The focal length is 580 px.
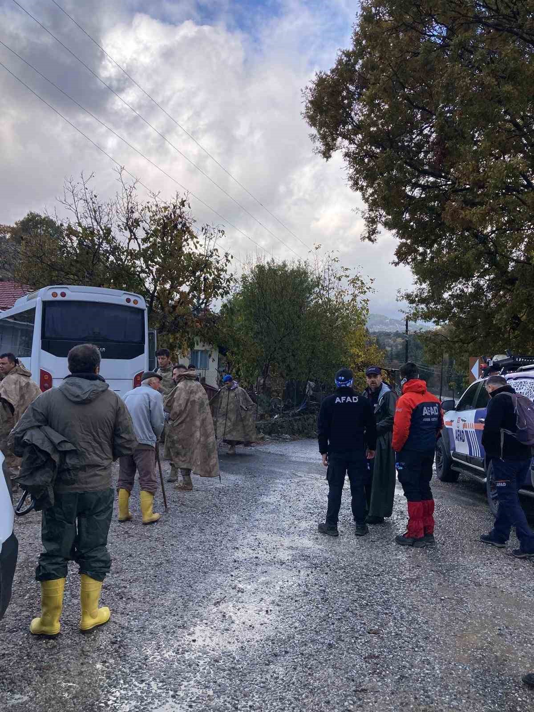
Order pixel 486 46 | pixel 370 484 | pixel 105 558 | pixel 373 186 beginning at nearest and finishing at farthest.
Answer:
pixel 105 558 → pixel 370 484 → pixel 486 46 → pixel 373 186

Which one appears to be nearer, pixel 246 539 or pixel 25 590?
pixel 25 590

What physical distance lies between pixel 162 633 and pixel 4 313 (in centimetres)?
1206

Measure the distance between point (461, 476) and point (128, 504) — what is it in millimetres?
7237

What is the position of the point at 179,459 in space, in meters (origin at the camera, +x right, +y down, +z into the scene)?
(-1.28, 1.51, 8.51)

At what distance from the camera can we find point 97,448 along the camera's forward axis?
155 inches

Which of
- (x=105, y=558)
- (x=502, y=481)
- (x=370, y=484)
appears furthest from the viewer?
(x=370, y=484)

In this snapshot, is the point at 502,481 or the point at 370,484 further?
the point at 370,484

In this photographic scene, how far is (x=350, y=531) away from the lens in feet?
21.8

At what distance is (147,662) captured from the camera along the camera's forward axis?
347 centimetres

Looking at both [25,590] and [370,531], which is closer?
[25,590]

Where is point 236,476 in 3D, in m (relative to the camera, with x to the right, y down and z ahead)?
(-0.54, 2.14, 10.34)

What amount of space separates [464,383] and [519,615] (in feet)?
151

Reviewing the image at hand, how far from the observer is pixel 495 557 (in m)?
5.81

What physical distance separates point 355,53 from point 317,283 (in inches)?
347

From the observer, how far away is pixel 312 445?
17.0m

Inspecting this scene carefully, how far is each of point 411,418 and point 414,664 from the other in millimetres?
3038

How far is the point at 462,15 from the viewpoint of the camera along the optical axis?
10.8 m

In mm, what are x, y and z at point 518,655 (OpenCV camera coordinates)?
(1569, 1869, 3639)

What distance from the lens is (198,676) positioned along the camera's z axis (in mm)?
3318

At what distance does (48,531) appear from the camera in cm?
381

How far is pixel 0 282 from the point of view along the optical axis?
34.1 meters

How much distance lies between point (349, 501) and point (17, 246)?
26.7 meters
